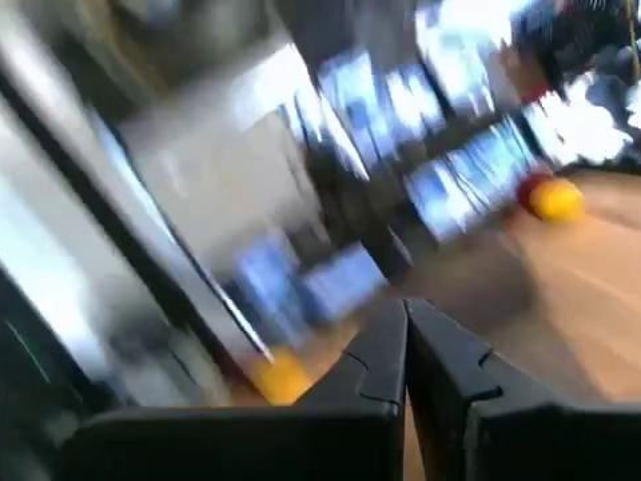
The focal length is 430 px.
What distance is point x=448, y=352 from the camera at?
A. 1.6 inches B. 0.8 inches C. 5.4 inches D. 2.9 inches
D.
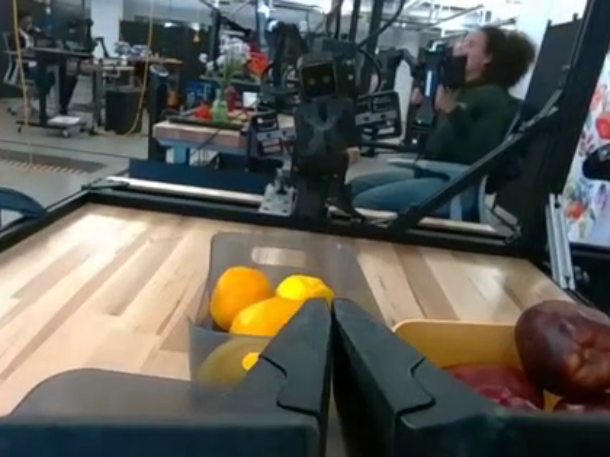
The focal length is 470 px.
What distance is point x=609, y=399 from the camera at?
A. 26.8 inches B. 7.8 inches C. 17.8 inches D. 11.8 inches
D.
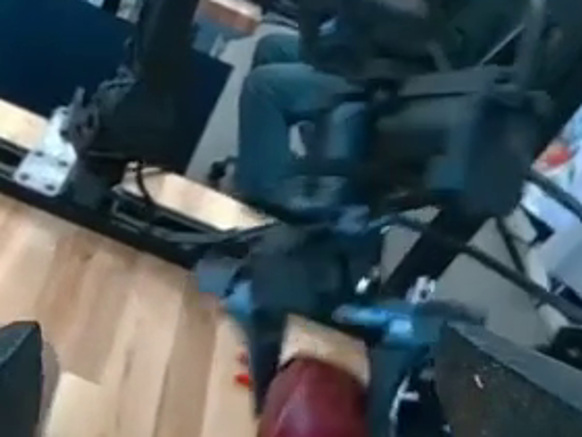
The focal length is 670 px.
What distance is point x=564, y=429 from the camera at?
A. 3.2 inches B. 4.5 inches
A.
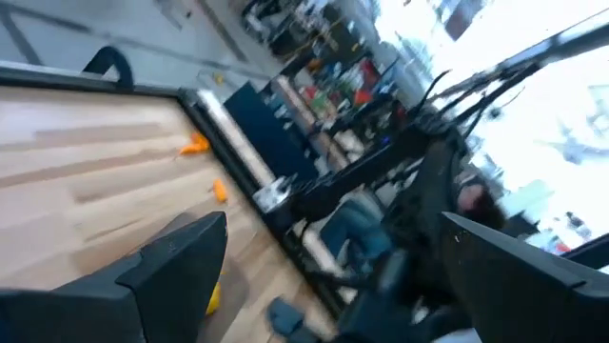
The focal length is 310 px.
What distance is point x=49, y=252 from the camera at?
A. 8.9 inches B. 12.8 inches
B.
